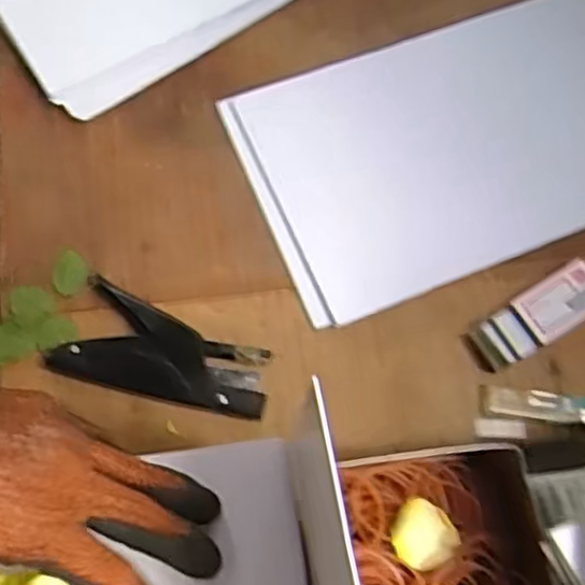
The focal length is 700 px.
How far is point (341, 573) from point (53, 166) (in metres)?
0.377

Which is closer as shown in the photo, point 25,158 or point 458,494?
point 458,494

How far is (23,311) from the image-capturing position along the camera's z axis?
20.12 inches

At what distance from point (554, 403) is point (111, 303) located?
0.329 m

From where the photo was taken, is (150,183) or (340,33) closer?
(150,183)

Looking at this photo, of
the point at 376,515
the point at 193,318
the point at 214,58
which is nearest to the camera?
the point at 376,515

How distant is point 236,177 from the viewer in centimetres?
55.6

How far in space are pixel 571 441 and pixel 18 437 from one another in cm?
38.4

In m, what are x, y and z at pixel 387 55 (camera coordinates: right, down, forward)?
(0.081, -0.203, 0.598)

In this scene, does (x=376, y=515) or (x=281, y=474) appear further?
(x=376, y=515)

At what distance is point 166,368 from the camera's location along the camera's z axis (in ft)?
1.596

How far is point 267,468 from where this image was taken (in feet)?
1.277

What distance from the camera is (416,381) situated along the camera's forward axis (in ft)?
1.720

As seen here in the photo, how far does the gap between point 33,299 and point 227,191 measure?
16.9 cm

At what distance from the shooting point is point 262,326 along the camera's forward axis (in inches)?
20.10

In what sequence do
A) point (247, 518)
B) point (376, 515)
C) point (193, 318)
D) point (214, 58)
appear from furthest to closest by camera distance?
1. point (214, 58)
2. point (193, 318)
3. point (376, 515)
4. point (247, 518)

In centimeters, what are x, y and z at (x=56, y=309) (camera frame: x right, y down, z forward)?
(-17.5, 1.2, 51.3)

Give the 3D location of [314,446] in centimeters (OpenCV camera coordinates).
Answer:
(1.2, 8.5, 39.4)

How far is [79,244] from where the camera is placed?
1.765 feet

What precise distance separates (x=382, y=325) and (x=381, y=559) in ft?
0.559

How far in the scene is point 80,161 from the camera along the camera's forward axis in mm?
556

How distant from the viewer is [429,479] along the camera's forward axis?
1.478 feet

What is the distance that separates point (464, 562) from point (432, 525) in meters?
0.030
